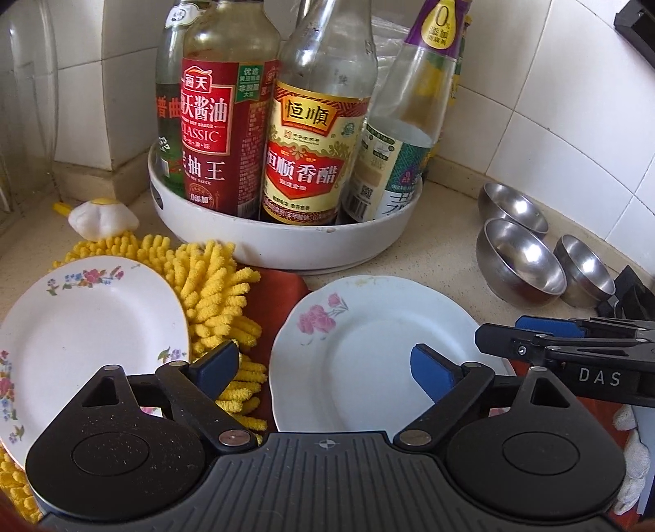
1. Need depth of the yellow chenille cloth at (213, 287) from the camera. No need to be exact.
I'd say 0.19 m.
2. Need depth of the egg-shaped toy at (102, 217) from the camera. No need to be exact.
I'd say 0.20 m.
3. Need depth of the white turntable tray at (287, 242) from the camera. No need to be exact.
I'd say 0.22 m.
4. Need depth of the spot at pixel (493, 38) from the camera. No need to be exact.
I'd say 0.28 m.
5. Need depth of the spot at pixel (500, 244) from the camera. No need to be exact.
I'd say 0.30 m.
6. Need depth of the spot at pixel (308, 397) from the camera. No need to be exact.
I'd say 0.17 m.
